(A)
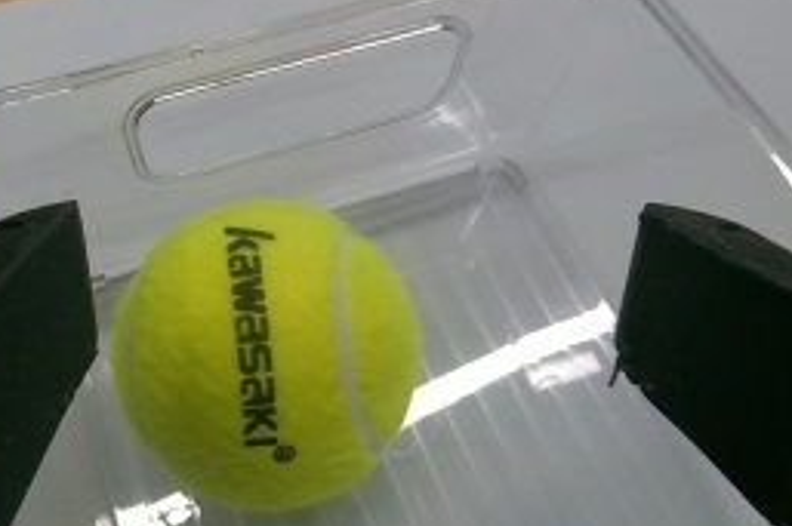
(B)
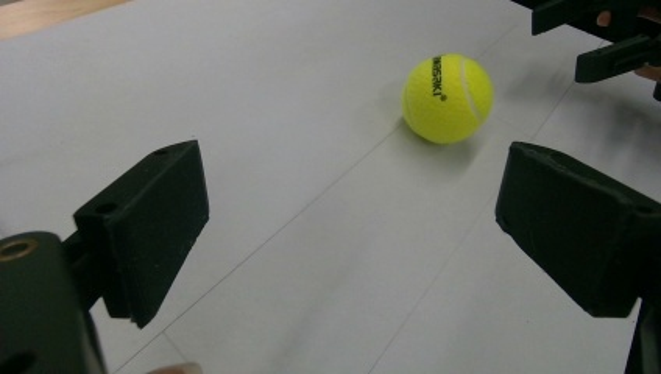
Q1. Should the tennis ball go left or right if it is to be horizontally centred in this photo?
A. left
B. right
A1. A.

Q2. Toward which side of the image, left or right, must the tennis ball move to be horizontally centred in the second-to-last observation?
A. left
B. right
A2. B.

